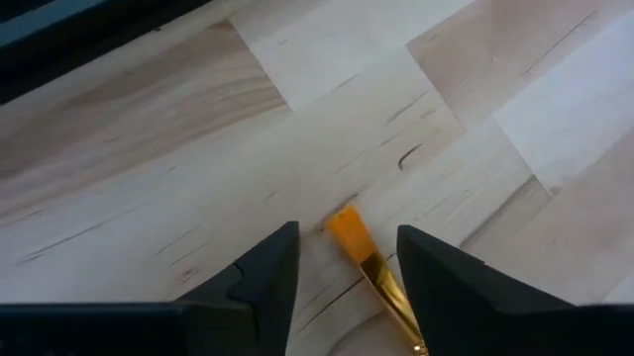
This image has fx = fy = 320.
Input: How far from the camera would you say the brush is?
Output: 11.3 centimeters
